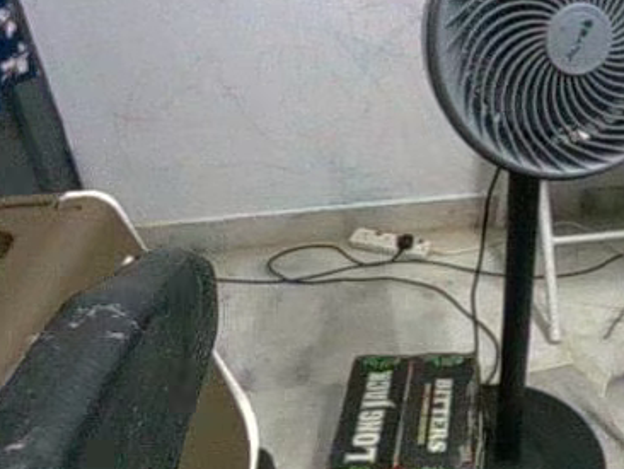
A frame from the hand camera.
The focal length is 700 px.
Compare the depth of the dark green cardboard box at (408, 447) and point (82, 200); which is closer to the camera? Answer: point (82, 200)
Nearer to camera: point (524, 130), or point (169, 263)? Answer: point (169, 263)
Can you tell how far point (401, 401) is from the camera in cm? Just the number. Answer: 93.4
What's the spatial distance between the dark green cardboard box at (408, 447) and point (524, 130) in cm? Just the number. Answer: 45.6
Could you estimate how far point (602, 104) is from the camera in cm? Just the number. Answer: 60.3
